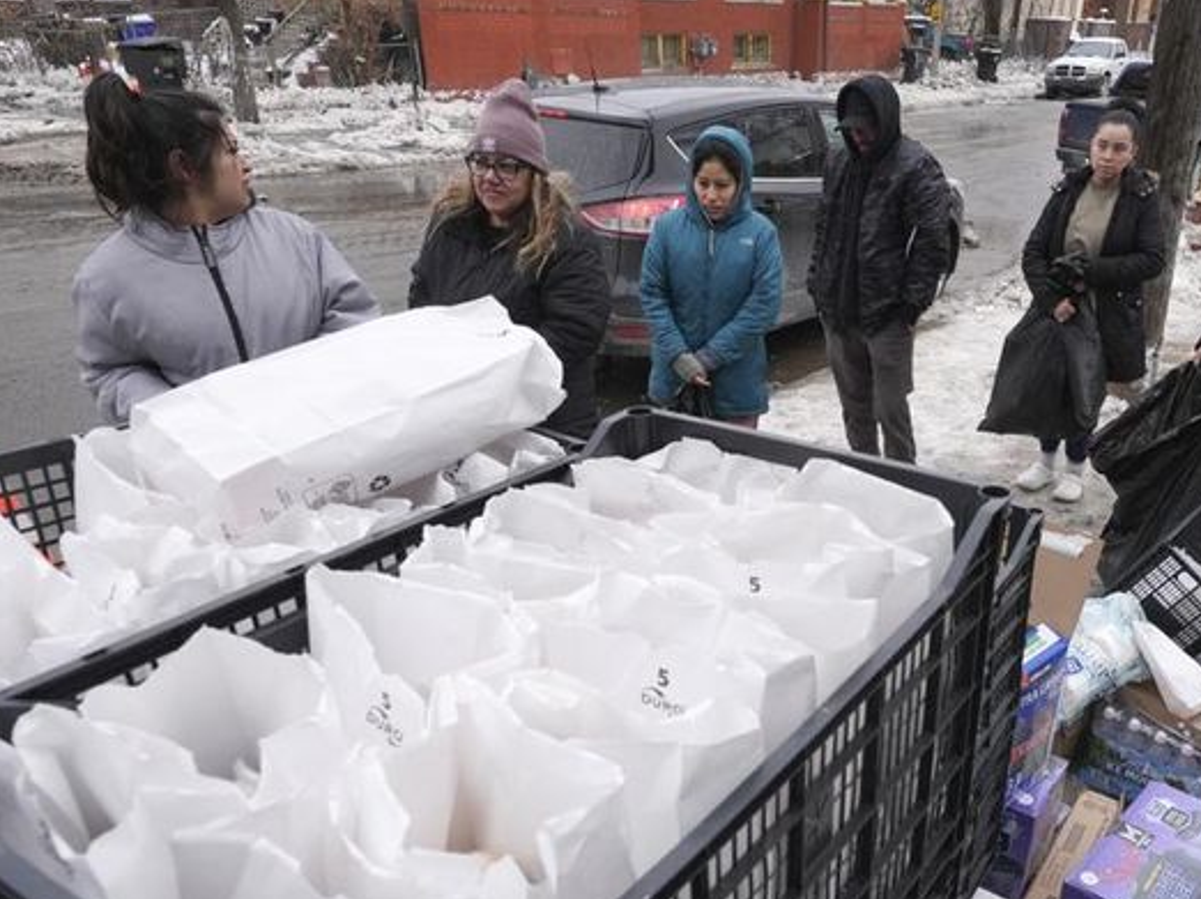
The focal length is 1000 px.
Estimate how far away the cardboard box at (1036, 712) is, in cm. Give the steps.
Endpoints: (1043, 624), (1022, 779)
Physical size ≈ 38.1 cm
Size in pixels = √((1043 − 1022)² + (779 − 624)²) = 156 px
Depth = focal length × physical size / size in pixels = 1000 × 38.1 / 156 = 244.2 cm
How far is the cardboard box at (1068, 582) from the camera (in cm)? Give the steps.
Endpoints: (1080, 534), (1060, 635)
Physical size ≈ 31.4 cm
Size in pixels = √((1080 − 1060)² + (635 − 534)²) = 103 px
Depth = focal length × physical size / size in pixels = 1000 × 31.4 / 103 = 304.9 cm
